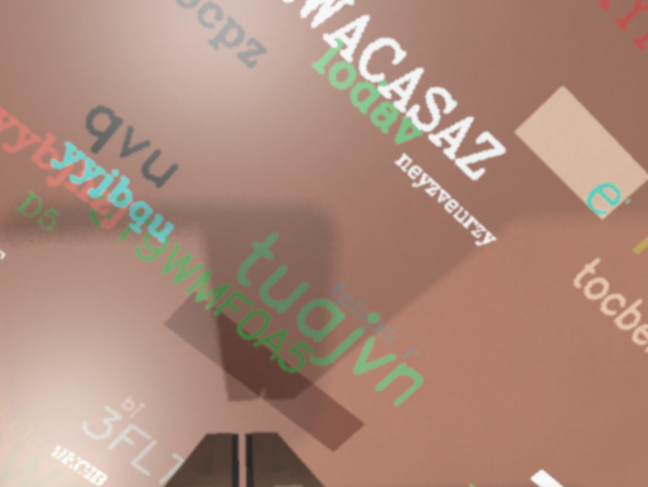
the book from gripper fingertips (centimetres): 3.2
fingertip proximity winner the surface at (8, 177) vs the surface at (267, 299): surface at (267, 299)
